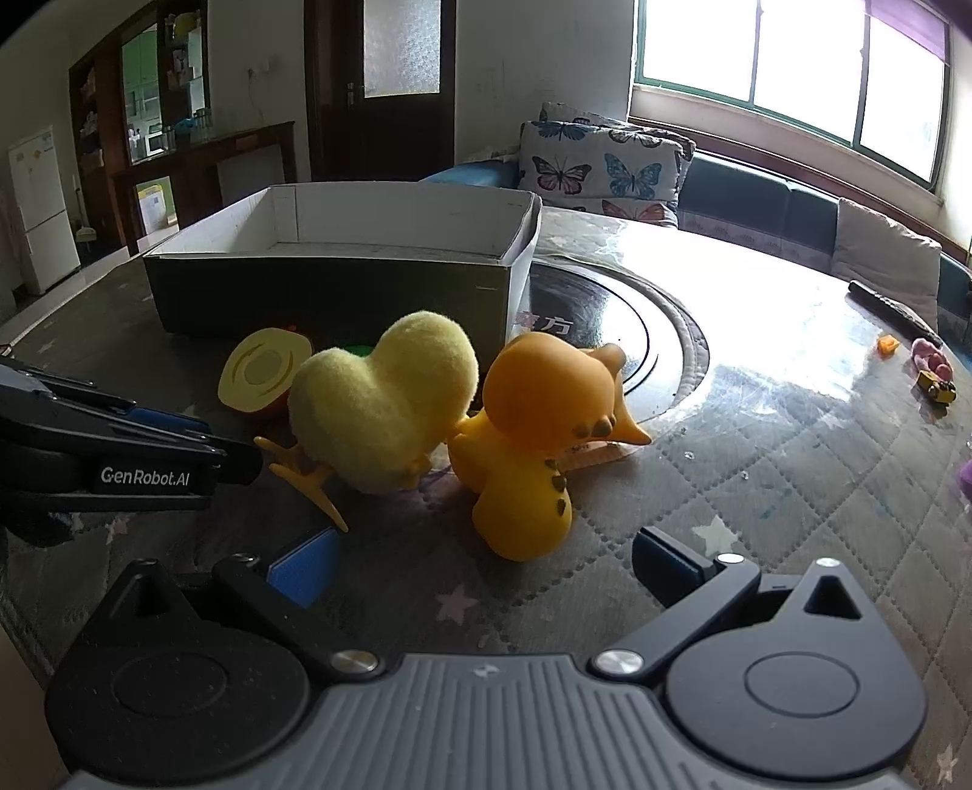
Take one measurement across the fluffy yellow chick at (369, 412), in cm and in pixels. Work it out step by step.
Real size: about 9.4 cm
Edges: (303, 493), (448, 318)
Size in the image = sqrt((448 - 303)^2 + (493 - 318)^2) = 227 px
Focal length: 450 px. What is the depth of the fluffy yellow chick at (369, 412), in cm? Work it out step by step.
Depth = focal length * real size / size in the image = 450 * 9.4 / 227 = 18.6 cm
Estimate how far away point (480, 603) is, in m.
0.178
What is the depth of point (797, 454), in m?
0.248
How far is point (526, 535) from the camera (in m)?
0.169
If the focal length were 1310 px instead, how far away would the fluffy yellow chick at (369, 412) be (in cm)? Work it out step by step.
Depth = focal length * real size / size in the image = 1310 * 9.4 / 227 = 54.2 cm
